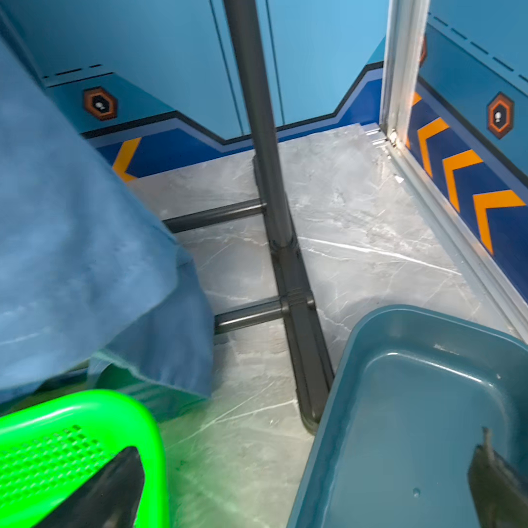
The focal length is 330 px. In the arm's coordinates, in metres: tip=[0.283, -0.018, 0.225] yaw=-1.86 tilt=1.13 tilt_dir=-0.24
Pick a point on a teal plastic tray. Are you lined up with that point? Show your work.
Teal plastic tray: at (354, 345)
Going straight down, the gripper lands at: (333, 519)
Offset right in the image ≈ 0.024 m
Offset up in the image ≈ 0.112 m
Image right, in the arm's axes = (cos(yaw), sin(yaw)) = (cos(-1.86), sin(-1.86)) = (-0.285, -0.958)
Image up, in the arm's axes = (-sin(yaw), cos(yaw)) = (0.958, -0.285)
Move = offset right · image right + offset up · image up = 0.024 · (-0.285, -0.958) + 0.112 · (0.958, -0.285) = (0.100, -0.055) m
New position = tip + move = (0.283, -0.018) + (0.100, -0.055) = (0.383, -0.073) m
Length of the move = √(0.100² + (-0.055)²) = 0.114 m
Lined up (within 0.02 m)? 0.114 ≥ 0.02, so no
